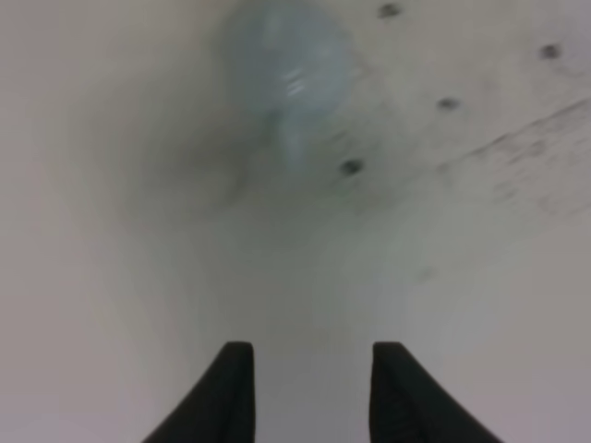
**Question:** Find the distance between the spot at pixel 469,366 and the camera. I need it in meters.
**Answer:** 0.325 meters

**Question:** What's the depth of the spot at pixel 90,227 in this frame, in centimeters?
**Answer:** 36.1 centimeters

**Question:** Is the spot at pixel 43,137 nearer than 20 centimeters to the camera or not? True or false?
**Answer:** false

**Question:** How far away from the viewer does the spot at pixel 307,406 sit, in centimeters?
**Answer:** 33.3 centimeters

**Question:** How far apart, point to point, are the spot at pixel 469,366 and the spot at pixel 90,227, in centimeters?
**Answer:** 24.7 centimeters

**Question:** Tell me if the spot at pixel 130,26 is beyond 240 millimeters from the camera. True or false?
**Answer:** true

